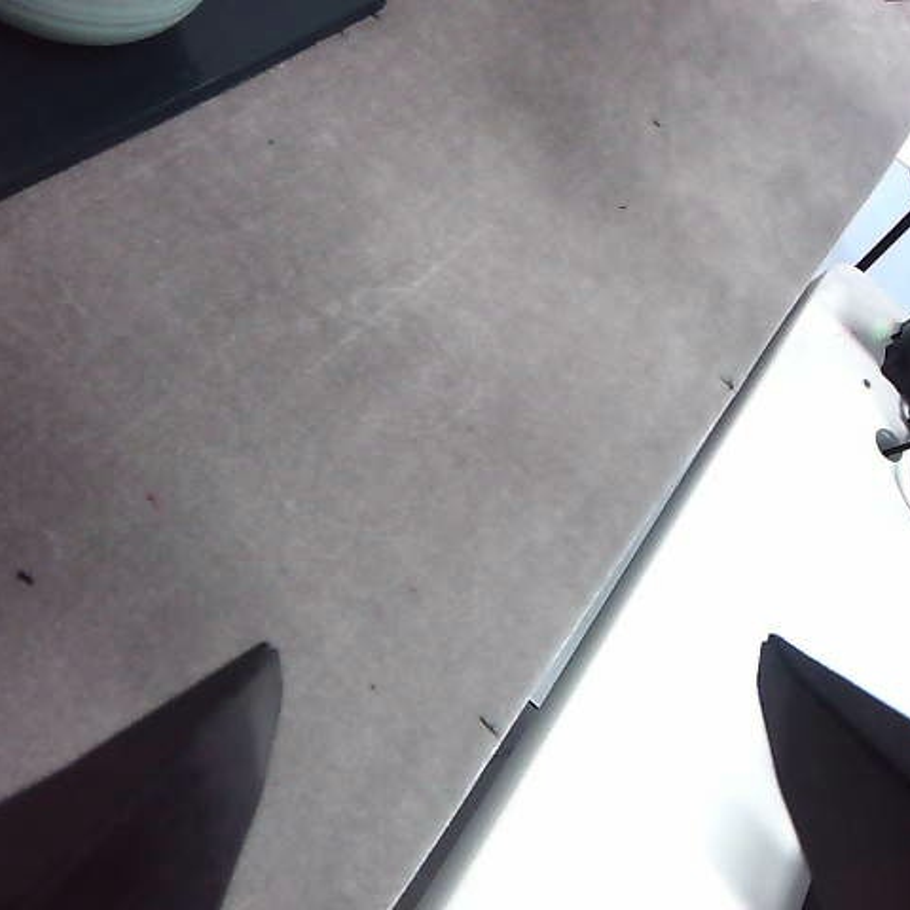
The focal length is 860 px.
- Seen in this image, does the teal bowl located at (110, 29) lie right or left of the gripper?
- Left.
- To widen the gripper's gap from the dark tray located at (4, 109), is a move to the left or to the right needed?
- Right.
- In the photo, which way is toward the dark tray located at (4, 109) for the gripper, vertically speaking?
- Up.
